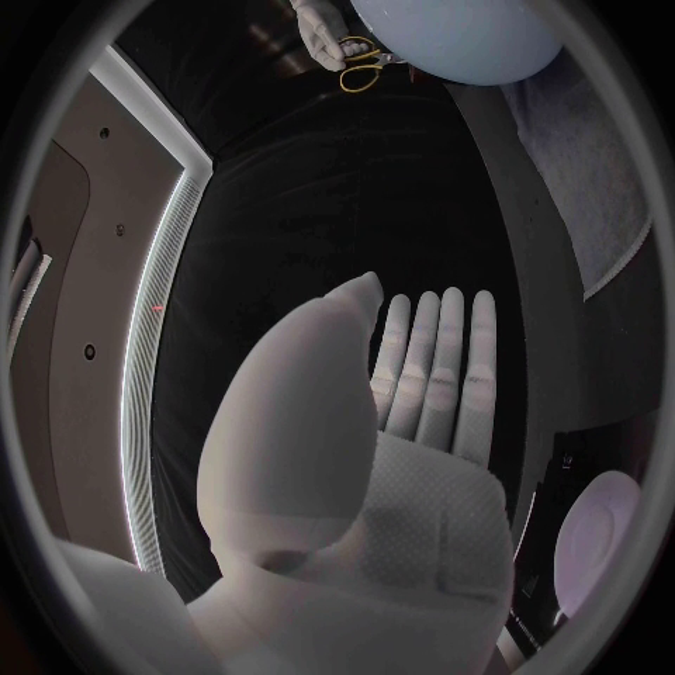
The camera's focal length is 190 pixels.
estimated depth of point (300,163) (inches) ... 30.2
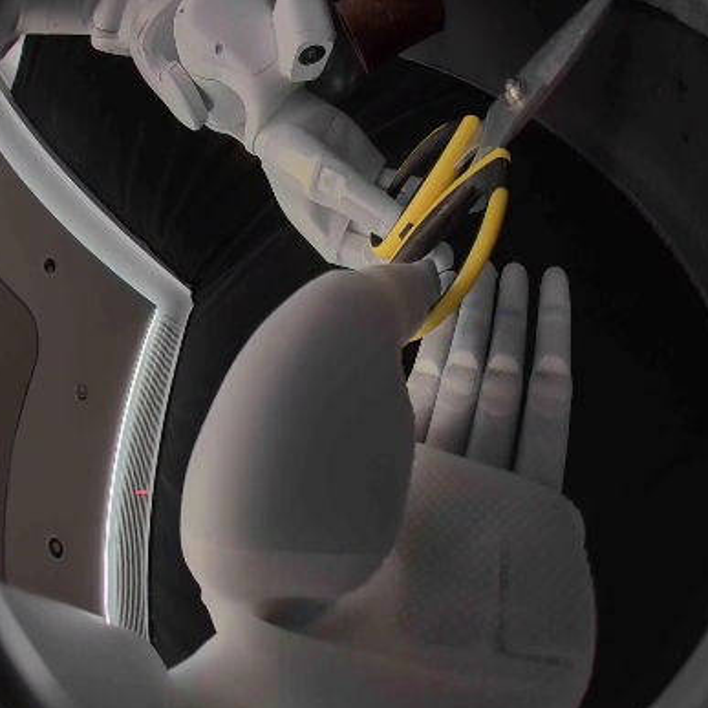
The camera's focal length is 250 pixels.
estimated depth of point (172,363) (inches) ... 46.4
